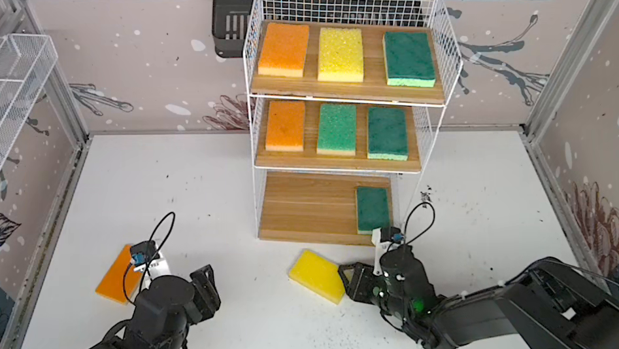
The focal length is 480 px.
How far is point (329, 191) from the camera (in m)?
1.105
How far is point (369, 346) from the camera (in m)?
0.882
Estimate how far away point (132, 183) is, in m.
1.135
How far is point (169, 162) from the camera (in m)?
1.179
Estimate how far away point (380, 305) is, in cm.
82.7
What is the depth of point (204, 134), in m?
1.269
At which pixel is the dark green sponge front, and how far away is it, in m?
(387, 127), 0.861 m
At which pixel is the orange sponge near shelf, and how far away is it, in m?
(284, 129), 0.873 m
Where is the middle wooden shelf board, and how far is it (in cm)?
(309, 158), 85.8 cm
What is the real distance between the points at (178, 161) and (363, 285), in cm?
56.7
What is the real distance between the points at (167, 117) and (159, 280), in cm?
70.9
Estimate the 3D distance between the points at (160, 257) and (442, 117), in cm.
47.4
